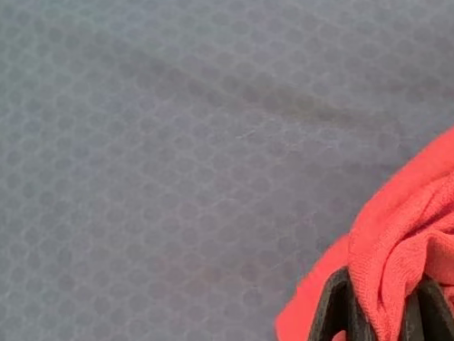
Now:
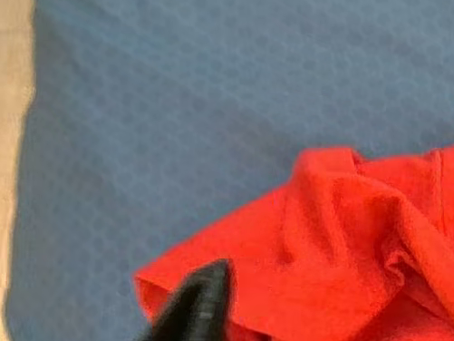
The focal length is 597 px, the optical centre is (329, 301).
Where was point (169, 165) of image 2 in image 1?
[28, 100]
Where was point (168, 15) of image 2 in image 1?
out of view
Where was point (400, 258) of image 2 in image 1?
moved
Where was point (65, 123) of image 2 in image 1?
out of view
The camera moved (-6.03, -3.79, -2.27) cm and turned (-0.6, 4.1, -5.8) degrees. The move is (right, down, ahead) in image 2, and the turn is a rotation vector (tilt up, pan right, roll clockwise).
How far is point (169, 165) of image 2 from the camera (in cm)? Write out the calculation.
Match in image 1: (28, 100)
Lens distortion: small
Without the rotation = (28, 100) rotated by (0.6, -4.1, 5.8) degrees = (-5, 52)
Disparity in x = -5 - 169 = -174 px
Pixels from centre = -5 - 329 = -334 px
Depth = (focal length * move right - pixels from centre * move ahead) / disparity = (597 * (-6.03) - (-334) * (-2.27)) / (-174) = (-3599.91 - 758.18) / (-174) = -4358.09 / (-174) = 25.0 cm
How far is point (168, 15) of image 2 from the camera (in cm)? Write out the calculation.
Match in image 1: out of view, so can't triangulate
Depth ~ 26.2 cm
